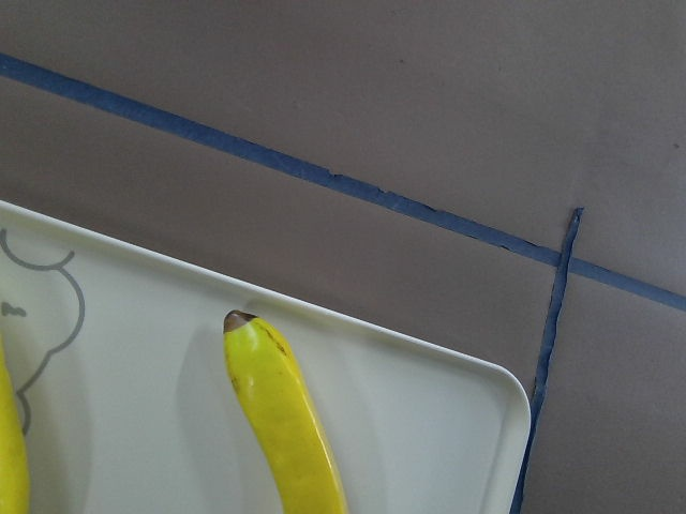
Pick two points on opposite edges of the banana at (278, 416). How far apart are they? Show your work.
Actual size ≈ 2.9 cm
Opposite edges: (252, 427), (312, 403)
Apparent size = √((312 - 252)² + (427 - 403)²) = 65 px
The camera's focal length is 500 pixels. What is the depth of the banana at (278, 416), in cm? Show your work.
Depth = focal length · actual size / apparent size = 500 · 2.9 / 65 = 22.3 cm
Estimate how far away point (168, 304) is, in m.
0.24
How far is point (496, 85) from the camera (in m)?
0.31
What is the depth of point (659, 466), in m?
0.34
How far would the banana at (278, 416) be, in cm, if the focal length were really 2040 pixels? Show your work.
Depth = focal length · actual size / apparent size = 2040 · 2.9 / 65 = 91.0 cm
